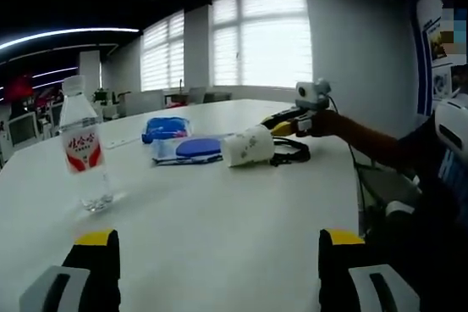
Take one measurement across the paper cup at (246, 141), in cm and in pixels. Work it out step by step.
Actual span ≈ 5.4 cm
Endpoints: (244, 131), (250, 161)
Span in pixels = √((250 - 244)² + (161 - 131)²) = 31 px
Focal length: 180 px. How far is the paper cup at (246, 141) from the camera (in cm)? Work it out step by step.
Depth = focal length × actual span / span in pixels = 180 × 5.4 / 31 = 31.4 cm
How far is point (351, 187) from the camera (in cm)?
23.6
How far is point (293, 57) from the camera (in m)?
2.045
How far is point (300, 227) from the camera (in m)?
0.174
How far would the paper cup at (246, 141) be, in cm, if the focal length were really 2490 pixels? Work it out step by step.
Depth = focal length × actual span / span in pixels = 2490 × 5.4 / 31 = 433.7 cm
